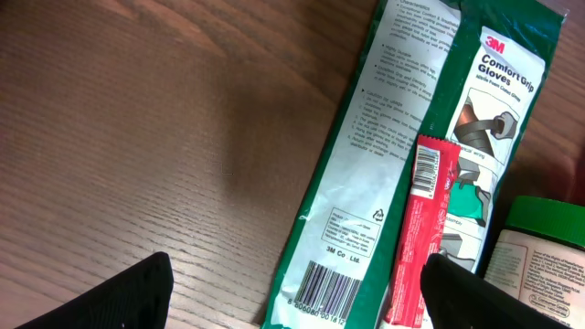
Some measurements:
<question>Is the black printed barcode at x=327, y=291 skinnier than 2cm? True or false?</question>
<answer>false</answer>
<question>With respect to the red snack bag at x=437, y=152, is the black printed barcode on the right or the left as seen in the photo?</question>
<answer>left</answer>
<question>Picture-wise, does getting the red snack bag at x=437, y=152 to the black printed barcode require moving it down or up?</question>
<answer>down</answer>
